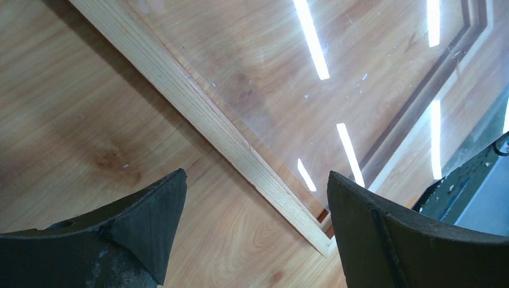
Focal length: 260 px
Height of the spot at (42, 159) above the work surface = 0.0 inches
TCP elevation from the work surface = 1.4 inches
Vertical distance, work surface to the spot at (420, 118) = 0.7 inches
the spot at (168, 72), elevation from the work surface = 0.6 inches
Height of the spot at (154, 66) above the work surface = 0.6 inches
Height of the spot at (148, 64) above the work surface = 0.6 inches
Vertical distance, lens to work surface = 6.1 inches
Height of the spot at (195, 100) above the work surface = 0.6 inches
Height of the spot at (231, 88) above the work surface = 0.0 inches
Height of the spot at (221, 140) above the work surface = 0.7 inches
